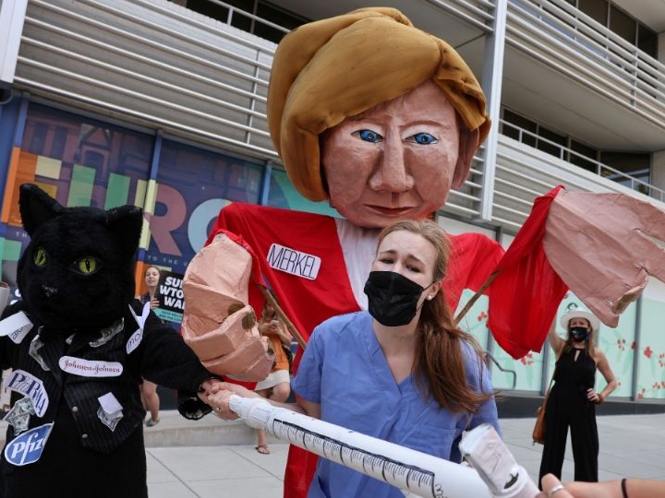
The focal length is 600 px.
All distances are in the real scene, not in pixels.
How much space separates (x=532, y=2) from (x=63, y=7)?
23.3 ft

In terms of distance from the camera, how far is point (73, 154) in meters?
6.50

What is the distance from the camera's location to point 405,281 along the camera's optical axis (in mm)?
1677

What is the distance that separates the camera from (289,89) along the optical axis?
2.41 metres

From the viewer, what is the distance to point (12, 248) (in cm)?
613

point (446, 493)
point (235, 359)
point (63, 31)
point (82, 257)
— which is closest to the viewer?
point (446, 493)

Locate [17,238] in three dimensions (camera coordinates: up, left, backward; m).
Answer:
(0.11, 3.12, -6.18)

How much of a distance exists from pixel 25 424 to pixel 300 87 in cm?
149

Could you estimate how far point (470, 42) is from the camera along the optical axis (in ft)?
31.0

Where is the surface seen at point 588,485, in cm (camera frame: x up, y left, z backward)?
(-38, -41, -93)

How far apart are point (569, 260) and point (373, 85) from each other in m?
0.99

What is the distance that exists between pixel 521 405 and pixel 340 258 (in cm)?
811

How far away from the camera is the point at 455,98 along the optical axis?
91.0 inches

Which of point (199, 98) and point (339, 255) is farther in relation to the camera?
point (199, 98)

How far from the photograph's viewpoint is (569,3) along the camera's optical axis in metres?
11.6

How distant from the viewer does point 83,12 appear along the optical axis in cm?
649

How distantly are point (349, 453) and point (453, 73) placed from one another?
1.55 meters

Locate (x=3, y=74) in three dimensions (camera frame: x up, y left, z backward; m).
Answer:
(1.64, 3.08, -5.84)

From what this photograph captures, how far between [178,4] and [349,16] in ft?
19.2

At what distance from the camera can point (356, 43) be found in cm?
219

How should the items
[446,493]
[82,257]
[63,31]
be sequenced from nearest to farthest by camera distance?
1. [446,493]
2. [82,257]
3. [63,31]

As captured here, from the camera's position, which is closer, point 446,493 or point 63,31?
point 446,493

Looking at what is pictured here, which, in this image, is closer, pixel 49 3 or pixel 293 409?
pixel 293 409
